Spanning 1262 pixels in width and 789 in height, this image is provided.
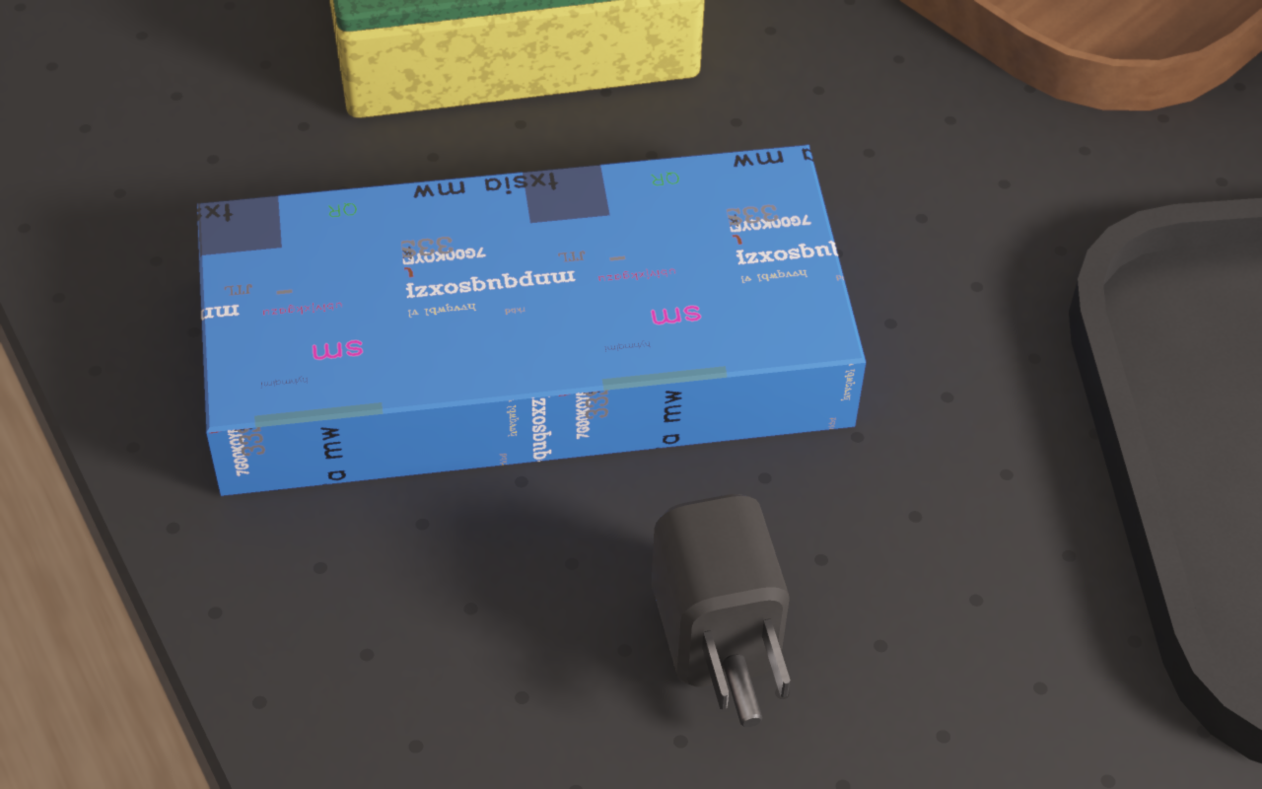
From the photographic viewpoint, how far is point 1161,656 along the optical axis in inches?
18.99

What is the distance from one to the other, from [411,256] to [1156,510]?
0.18 metres

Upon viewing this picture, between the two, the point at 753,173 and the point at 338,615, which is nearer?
the point at 338,615

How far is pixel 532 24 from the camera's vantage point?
55.6cm

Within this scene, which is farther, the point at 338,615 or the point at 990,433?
the point at 990,433

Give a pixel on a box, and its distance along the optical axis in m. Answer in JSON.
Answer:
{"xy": [522, 319], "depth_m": 0.502}

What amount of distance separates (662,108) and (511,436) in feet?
0.39

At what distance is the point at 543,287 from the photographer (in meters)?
0.51

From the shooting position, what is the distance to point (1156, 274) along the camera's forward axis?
54.3cm

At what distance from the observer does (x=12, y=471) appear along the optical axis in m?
1.30

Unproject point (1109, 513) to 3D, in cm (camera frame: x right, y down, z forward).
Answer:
(10.8, 2.7, 50.5)

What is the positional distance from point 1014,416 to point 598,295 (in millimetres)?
101

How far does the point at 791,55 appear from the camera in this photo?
1.933 feet

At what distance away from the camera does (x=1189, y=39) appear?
1.939 ft

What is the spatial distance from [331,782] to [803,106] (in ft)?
0.72

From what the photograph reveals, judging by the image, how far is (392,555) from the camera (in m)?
0.49

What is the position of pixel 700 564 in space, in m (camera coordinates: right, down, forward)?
(0.014, 0.034, 0.454)
